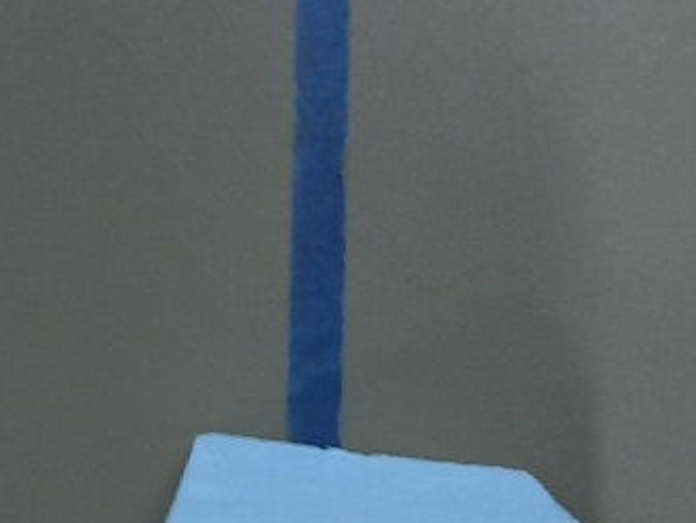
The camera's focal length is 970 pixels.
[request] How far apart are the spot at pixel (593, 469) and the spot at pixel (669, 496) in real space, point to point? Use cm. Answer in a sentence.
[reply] That's roughly 1.5 cm.
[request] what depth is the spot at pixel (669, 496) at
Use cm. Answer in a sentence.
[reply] It's about 18.2 cm away.
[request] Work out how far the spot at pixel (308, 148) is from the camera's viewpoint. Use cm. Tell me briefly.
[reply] Somewhere near 17.5 cm.
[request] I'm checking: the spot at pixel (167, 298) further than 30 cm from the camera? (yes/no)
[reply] no
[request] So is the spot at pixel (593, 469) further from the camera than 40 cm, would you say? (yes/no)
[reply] no
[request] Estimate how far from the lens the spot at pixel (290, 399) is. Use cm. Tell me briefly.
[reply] Looks like 17.7 cm.
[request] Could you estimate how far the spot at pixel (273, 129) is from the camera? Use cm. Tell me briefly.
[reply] Around 17.5 cm.
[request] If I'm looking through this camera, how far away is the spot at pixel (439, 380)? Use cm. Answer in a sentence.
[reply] The depth is 17.8 cm.
